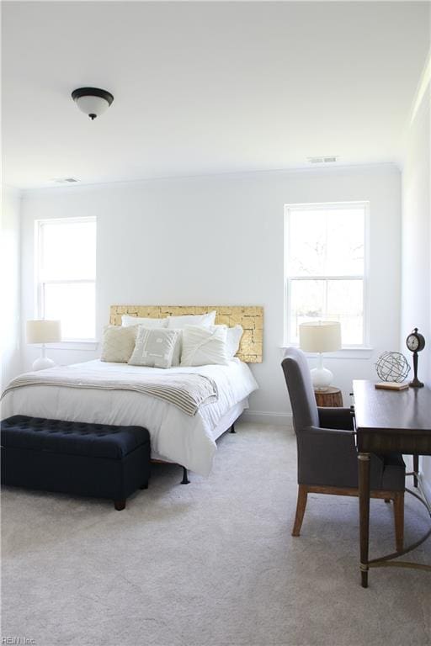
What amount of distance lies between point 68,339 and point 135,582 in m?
4.34

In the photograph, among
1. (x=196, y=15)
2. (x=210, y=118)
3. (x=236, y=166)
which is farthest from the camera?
(x=236, y=166)

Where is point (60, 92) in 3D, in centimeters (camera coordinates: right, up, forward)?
(-106, 158, 325)

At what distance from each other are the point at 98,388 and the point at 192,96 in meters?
2.17

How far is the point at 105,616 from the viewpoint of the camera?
192 centimetres

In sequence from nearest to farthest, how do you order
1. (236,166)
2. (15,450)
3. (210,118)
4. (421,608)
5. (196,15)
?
(421,608)
(196,15)
(15,450)
(210,118)
(236,166)

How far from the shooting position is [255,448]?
4219 millimetres

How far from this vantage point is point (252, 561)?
2.34m

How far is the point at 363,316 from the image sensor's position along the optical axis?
16.6ft

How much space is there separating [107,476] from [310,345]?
2275mm

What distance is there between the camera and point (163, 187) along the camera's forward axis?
5582 mm

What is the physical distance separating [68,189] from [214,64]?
3.61 m

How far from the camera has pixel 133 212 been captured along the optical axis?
5719 mm

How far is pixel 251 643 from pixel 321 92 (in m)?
3.22

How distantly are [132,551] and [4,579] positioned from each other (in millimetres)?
603

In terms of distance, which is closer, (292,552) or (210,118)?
(292,552)

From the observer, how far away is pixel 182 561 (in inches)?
92.8

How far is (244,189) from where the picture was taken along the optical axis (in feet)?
17.4

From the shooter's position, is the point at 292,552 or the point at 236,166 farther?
the point at 236,166

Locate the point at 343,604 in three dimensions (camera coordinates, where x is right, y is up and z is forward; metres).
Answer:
(0.53, -1.18, 1.99)

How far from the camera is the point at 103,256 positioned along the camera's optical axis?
586 centimetres

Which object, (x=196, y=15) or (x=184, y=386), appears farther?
(x=184, y=386)

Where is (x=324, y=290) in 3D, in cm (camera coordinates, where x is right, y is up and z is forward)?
(119, 35, 518)
